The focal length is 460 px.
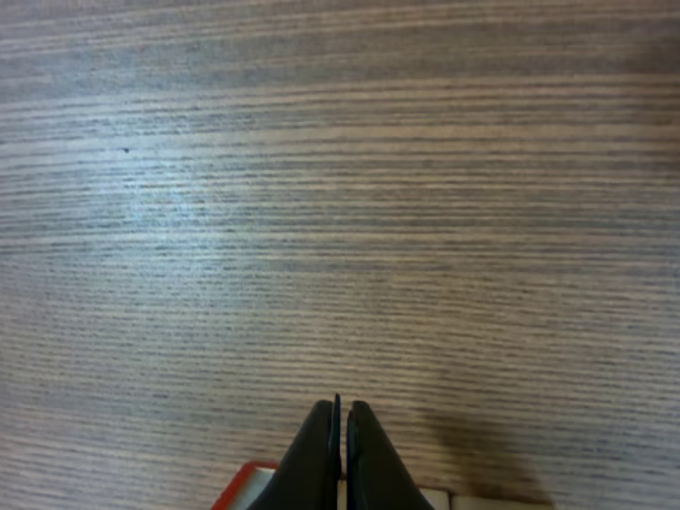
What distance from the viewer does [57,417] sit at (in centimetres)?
15.1

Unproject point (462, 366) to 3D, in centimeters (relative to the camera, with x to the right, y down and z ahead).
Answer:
(3.4, 3.1, 12.7)

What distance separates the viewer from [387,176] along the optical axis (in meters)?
0.13

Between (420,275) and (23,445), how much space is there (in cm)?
14.4

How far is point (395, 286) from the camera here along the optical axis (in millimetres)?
129

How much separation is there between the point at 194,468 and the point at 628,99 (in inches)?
6.40

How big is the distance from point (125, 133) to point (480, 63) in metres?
0.11

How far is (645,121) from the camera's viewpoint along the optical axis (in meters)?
0.12

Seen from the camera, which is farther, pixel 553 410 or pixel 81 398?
pixel 81 398

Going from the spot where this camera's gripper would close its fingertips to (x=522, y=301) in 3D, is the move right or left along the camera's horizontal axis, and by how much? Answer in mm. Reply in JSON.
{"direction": "right", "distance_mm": 49}

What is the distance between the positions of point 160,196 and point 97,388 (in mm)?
66

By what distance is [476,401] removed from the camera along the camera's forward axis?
0.13 meters

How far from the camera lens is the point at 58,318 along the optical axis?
0.491 feet

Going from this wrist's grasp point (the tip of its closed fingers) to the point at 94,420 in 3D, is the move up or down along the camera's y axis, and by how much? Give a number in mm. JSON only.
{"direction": "down", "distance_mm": 19}

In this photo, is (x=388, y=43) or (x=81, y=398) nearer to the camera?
(x=388, y=43)

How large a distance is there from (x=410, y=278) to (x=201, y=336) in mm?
65

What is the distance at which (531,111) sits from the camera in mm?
122

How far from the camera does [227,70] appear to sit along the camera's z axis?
13.6cm

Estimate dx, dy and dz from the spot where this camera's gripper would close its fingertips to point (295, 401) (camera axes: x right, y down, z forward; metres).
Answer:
(-0.014, 0.009, 0.041)

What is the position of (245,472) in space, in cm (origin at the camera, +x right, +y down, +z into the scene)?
(-2.8, 6.5, 13.8)

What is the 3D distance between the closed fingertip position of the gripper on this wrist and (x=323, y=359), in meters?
0.04

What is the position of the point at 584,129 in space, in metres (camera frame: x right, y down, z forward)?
(0.064, -0.033, 0.120)

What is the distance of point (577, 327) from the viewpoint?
12.2cm

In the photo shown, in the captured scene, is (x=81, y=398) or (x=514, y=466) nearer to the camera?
(x=514, y=466)

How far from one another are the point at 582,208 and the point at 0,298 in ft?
0.60
